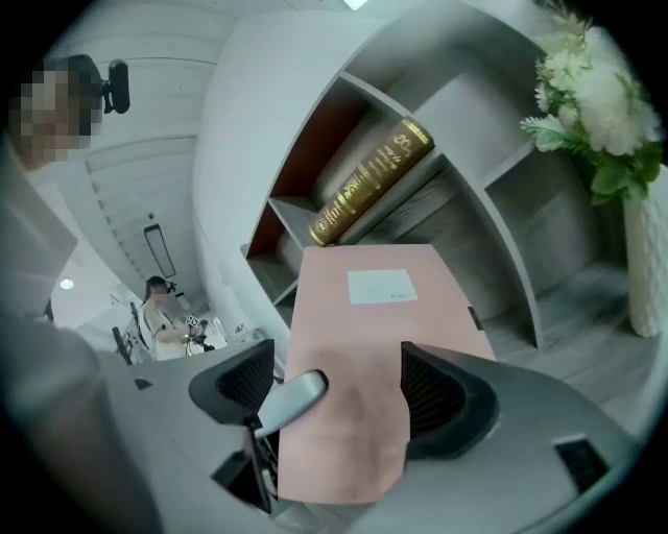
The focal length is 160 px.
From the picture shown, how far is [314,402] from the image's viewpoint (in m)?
0.101

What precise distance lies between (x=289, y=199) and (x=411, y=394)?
444mm

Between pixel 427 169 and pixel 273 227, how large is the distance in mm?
468

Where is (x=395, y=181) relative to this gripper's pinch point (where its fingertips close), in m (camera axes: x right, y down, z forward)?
(0.084, -0.161, 0.071)

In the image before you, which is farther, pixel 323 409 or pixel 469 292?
pixel 469 292

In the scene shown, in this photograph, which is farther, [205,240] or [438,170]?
[205,240]

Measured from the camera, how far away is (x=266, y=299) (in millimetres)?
915

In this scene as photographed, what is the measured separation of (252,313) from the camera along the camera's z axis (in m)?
1.235

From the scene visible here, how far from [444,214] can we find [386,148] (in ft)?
0.639

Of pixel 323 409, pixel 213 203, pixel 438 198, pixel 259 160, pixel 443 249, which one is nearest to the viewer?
pixel 323 409

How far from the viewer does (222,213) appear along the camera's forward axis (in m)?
0.934

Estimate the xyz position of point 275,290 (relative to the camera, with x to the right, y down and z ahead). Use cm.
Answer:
(-22.5, 8.8, 57.3)

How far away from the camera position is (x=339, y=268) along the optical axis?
225 mm

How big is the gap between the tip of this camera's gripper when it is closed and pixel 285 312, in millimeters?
497

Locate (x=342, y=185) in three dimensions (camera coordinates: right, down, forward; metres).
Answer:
(0.012, -0.114, 0.203)

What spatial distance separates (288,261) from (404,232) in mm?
454

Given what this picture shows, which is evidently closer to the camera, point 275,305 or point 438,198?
point 438,198

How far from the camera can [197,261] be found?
2.532 meters

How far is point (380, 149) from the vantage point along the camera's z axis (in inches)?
6.29

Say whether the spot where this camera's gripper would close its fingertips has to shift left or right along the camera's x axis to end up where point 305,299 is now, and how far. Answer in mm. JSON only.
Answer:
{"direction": "left", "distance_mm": 29}

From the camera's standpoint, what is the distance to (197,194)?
1269mm

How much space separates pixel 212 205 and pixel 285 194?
1121mm

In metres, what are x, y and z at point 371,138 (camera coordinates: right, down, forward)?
(0.082, -0.290, 0.291)

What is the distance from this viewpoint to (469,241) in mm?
254

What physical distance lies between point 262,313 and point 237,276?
361 mm

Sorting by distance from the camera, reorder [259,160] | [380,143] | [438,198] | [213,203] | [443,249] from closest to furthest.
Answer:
[380,143] → [438,198] → [443,249] → [259,160] → [213,203]

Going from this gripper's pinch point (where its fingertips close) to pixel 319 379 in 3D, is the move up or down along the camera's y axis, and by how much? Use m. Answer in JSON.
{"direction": "down", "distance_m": 0.042}
